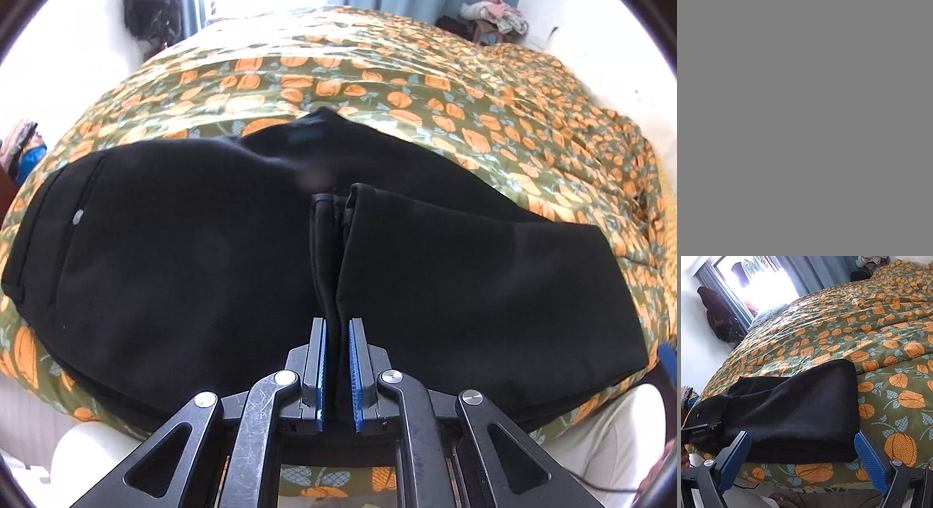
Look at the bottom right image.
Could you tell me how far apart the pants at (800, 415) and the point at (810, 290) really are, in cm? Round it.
approximately 251 centimetres
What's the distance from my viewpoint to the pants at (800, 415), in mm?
approximately 214 millimetres
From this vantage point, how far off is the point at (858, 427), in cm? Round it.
approximately 17 centimetres
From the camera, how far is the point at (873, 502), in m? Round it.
approximately 0.37 metres
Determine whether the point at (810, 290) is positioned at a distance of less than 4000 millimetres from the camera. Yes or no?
yes
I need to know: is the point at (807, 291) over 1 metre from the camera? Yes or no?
yes
